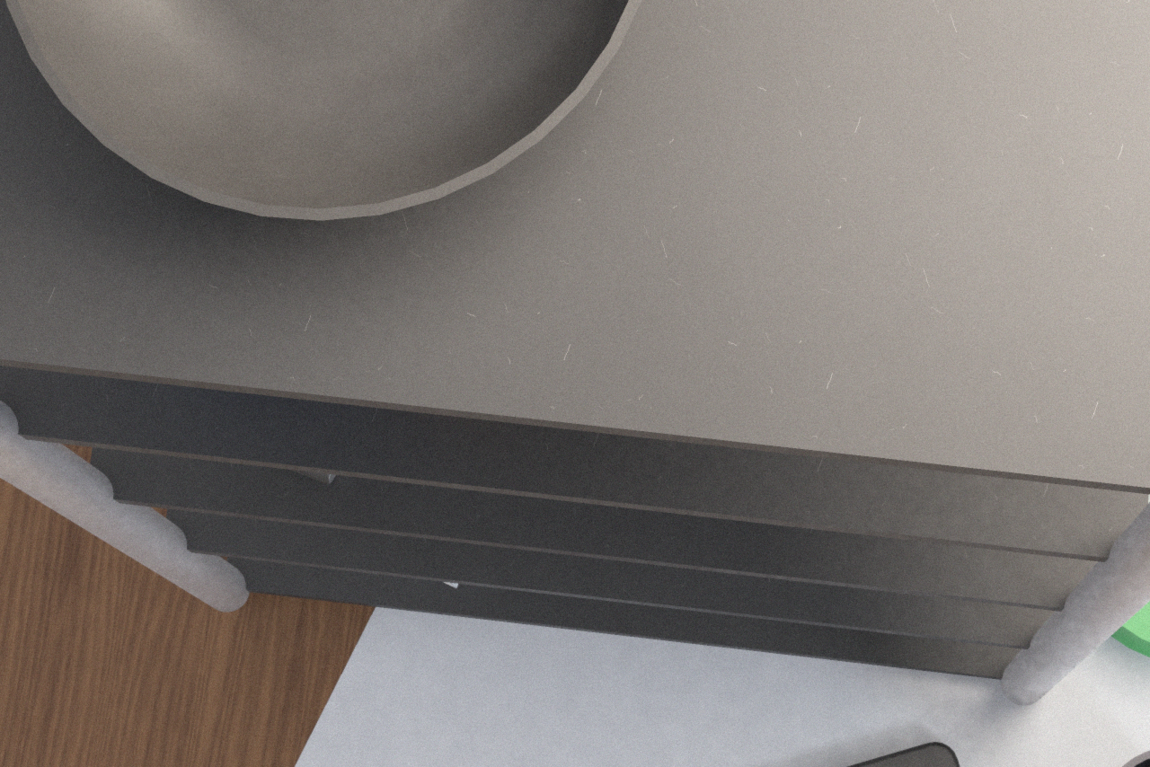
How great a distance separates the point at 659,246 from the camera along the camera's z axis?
87.1 cm

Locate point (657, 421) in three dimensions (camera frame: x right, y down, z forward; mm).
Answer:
(21, 10, 863)

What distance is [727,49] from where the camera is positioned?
2.882 ft

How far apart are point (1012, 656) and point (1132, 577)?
19.16 inches

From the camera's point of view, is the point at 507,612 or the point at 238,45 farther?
the point at 507,612

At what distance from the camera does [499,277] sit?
0.872 m

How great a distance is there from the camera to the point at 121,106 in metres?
0.857

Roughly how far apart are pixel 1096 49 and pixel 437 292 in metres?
0.183

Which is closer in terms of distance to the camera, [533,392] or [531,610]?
[533,392]

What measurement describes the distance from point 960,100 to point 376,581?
651 millimetres

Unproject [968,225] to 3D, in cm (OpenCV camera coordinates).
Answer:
(10.2, -4.1, 86.7)

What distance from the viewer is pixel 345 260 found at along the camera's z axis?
2.870 feet

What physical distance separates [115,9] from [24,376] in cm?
19.0

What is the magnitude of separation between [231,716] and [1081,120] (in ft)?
2.317

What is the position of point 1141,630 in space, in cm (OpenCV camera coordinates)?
(23.9, 10.4, 141.6)

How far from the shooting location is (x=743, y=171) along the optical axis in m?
0.873

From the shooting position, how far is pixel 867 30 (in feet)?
2.878

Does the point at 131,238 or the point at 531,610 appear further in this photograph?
the point at 531,610

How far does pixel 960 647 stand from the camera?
1.456 m

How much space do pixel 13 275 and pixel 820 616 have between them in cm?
50.8

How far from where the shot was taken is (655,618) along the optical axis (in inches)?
57.68
